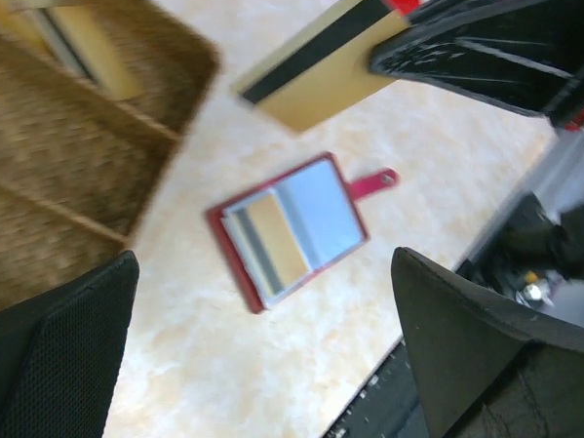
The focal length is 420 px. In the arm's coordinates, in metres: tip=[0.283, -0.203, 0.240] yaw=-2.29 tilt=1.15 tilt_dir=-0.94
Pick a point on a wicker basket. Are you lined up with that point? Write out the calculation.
Wicker basket: at (60, 172)
Going straight down, the gripper lands at: (143, 283)
Error right in the image ~ -0.070 m
Error up in the image ~ 0.083 m
Image right, in the arm's axes = (cos(yaw), sin(yaw)) = (cos(-2.29), sin(-2.29)) = (-0.659, -0.752)
Image up, in the arm's axes = (-sin(yaw), cos(yaw)) = (0.752, -0.659)
Move = error right * image right + error up * image up = -0.070 * (-0.659, -0.752) + 0.083 * (0.752, -0.659) = (0.109, -0.002) m
New position = tip + move = (0.283, -0.203) + (0.109, -0.002) = (0.392, -0.205) m
Distance to move = sqrt(0.109**2 + (-0.002)**2) = 0.109 m
Lined up (within 0.02 m)? 0.109 >= 0.02, so no
